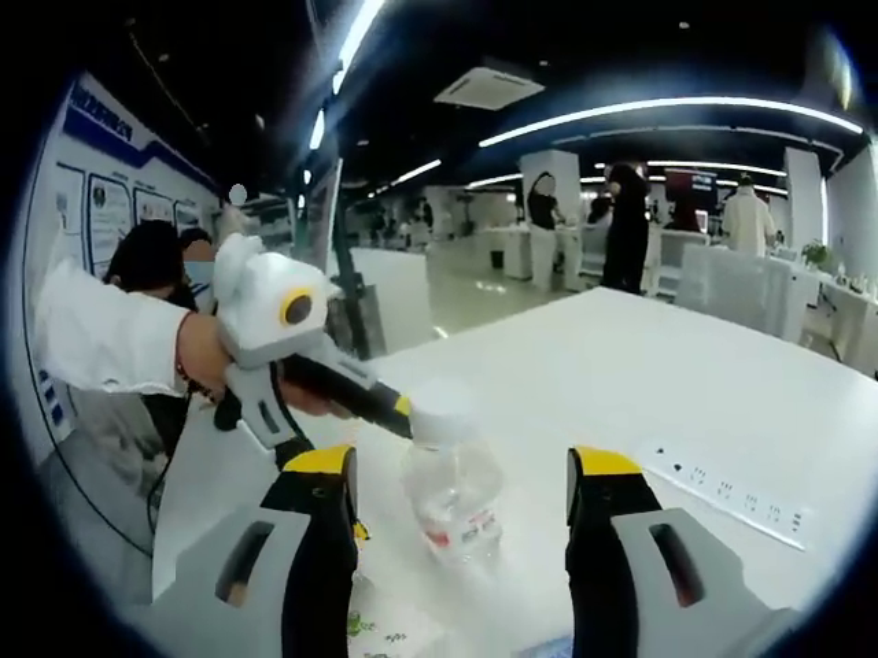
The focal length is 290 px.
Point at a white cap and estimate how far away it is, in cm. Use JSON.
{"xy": [443, 418], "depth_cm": 11.9}
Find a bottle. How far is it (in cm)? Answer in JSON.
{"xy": [453, 476], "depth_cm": 12.7}
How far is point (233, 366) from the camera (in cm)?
14.6
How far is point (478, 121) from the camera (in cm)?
384.8
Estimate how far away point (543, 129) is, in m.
4.051
